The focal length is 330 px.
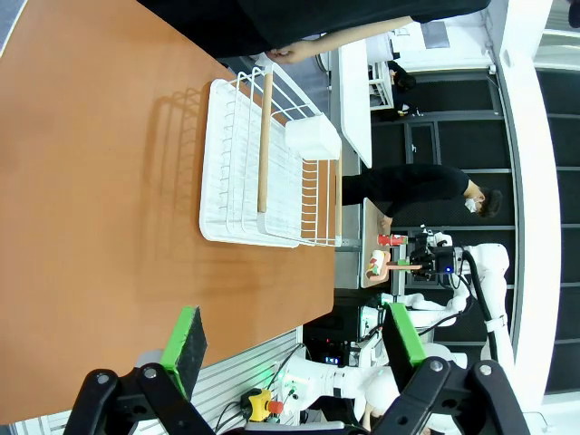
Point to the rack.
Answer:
(264,163)

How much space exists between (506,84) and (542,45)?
0.857 m

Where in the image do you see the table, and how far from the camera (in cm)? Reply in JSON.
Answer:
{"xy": [101, 181], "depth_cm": 38.1}

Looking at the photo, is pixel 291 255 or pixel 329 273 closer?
pixel 291 255

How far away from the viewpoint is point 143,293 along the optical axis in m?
0.447

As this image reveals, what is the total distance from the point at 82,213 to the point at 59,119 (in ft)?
0.401

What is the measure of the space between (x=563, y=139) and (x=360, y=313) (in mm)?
3239

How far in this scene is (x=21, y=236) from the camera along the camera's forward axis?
274 millimetres

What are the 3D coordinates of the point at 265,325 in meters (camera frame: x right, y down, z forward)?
(-0.061, 0.254, 0.778)

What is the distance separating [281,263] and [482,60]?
12.778ft

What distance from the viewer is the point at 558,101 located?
2.755 meters

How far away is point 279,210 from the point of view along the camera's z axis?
2.804ft

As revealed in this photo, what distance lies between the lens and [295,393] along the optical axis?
96.6 cm

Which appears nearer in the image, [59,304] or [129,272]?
[59,304]

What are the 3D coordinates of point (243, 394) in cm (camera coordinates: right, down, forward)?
(-12.4, 46.1, 79.2)

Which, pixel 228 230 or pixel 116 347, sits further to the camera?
pixel 228 230

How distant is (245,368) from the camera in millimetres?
810

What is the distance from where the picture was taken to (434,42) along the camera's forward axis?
311.5cm

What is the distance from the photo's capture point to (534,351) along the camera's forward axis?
2573 mm
